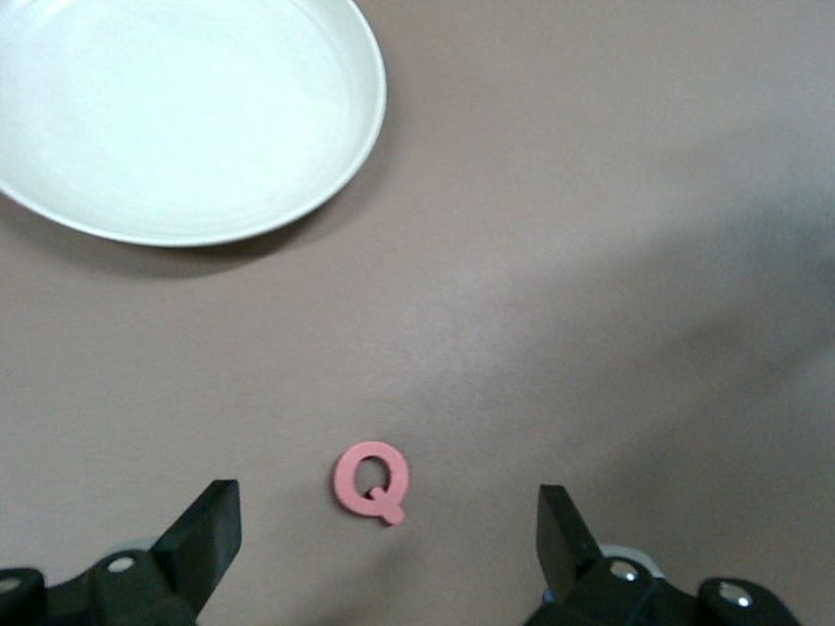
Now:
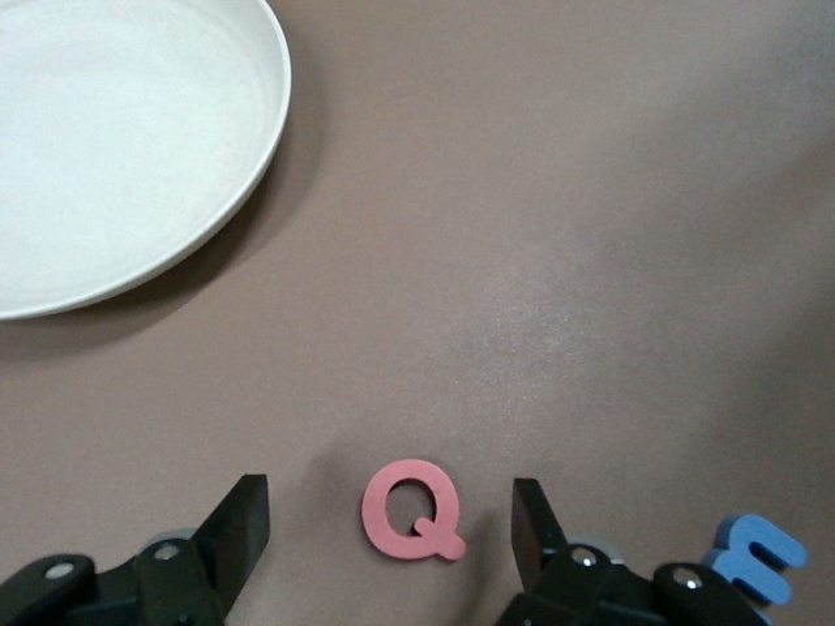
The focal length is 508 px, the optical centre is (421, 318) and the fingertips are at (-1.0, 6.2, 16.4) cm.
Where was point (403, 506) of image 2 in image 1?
[366, 474]
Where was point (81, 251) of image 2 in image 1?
[169, 195]
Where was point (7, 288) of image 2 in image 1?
[101, 205]
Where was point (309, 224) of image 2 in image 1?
[356, 236]
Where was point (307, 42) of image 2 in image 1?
[396, 84]
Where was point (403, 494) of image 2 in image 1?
[369, 466]
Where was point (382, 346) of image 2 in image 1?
[383, 351]
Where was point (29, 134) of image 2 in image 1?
[145, 79]
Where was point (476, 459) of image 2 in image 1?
[428, 457]
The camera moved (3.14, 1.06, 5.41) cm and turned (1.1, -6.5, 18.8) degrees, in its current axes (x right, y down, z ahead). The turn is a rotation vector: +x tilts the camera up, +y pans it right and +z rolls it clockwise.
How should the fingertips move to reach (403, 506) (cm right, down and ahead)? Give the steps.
Same point in image 1: (366, 474)
Lens distortion: small
Corrected for the turn = (366, 474) rotated by (-1.1, 6.5, -18.8) degrees = (478, 485)
Disparity in x = 478 - 403 = 75 px
Pixels from centre = 478 - 421 = 57 px
Depth = (focal length * move right - pixels from centre * move ahead) / disparity = (508 * 3.14 - 57 * 5.41) / 75 = (1595.12 - 308.37) / 75 = 1286.75 / 75 = 17.2 cm
Right of the camera = (x - centre x) * depth / focal length = (403 - 421) * 17.2 / 508 = -0.6 cm
Down from the camera = (y - centre y) * depth / focal length = (506 - 318) * 17.2 / 508 = 6.4 cm
Offset = (right, down, depth) - fingertips = (-0.6, 6.4, 17.2) - (-1.0, 6.2, 16.4) = (0.4, 0.2, 0.8) cm
Would closing now pinch that exact spot? maybe
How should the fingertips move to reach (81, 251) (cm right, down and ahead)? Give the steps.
Same point in image 1: (169, 195)
Lens distortion: small
Corrected for the turn = (169, 195) rotated by (-1.1, 6.5, -18.8) degrees = (214, 285)
Disparity in x = 214 - 81 = 133 px
Pixels from centre = 214 - 421 = -207 px
Depth = (focal length * move right - pixels from centre * move ahead) / disparity = (508 * 3.14 - (-207) * 5.41) / 133 = (1595.12 - (-1119.87)) / 133 = 2714.99 / 133 = 20.4 cm
Right of the camera ≈ -13.8 cm
Down from the camera ≈ -2.8 cm
Offset = (right, down, depth) - fingertips = (-13.8, -2.8, 20.4) - (-1.0, 6.2, 16.4) = (-12.8, -9.0, 4.0) cm
Would closing now pinch that exact spot? no
